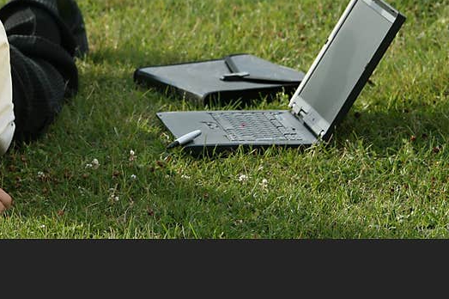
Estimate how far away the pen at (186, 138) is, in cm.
935.9
